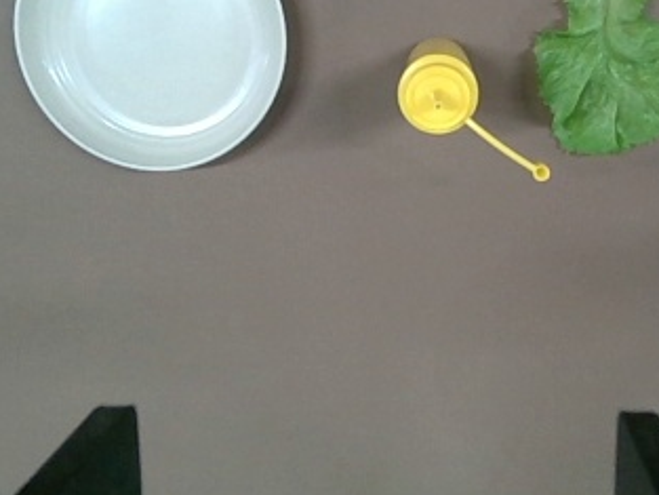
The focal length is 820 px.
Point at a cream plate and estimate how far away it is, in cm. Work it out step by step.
Location: (150, 36)
Edge pixels: (14, 46), (285, 23)
Size in the image = √((285 − 14)² + (46 − 23)²) = 272 px
True size ≈ 19.9 cm
Distance from the camera = focal length × true size ÷ size in the image = 820 × 19.9 ÷ 272 = 60.0 cm
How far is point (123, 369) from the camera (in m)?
0.671
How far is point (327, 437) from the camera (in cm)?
68.5
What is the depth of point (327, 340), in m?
0.666
